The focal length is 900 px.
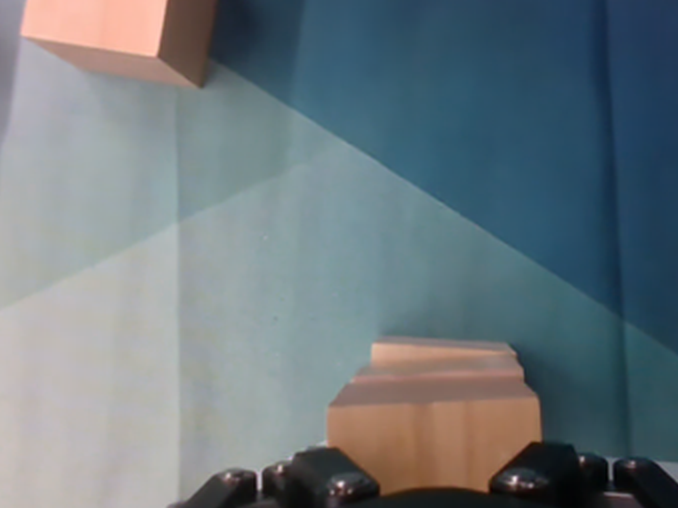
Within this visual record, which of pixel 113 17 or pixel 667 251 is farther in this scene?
pixel 667 251

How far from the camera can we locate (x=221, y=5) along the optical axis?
0.439 m

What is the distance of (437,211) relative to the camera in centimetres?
42.3

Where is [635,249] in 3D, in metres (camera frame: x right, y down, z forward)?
(0.138, -0.002, 0.411)

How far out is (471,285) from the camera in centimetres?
42.0

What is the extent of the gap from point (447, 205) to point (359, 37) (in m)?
0.091

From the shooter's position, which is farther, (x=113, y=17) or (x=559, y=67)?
(x=559, y=67)

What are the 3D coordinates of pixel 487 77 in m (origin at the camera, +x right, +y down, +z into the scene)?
(0.070, -0.084, 0.423)

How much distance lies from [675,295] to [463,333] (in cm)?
10.1

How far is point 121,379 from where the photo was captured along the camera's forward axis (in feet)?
1.436

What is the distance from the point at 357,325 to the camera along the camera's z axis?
426 millimetres

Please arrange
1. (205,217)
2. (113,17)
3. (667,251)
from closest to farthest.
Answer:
(113,17) → (667,251) → (205,217)

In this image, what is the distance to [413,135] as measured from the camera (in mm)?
426

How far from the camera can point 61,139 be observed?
0.446 metres

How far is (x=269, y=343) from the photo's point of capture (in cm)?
43.0

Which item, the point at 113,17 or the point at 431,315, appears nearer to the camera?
the point at 113,17

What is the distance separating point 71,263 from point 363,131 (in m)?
0.149

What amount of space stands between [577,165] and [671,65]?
0.066 metres

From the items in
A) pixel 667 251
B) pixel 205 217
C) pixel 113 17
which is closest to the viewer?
pixel 113 17

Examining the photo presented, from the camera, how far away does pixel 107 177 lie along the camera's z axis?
0.442m

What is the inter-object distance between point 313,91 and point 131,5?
0.092 metres

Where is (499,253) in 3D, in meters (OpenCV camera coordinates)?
(0.075, 0.000, 0.419)

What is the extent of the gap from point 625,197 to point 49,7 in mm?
265
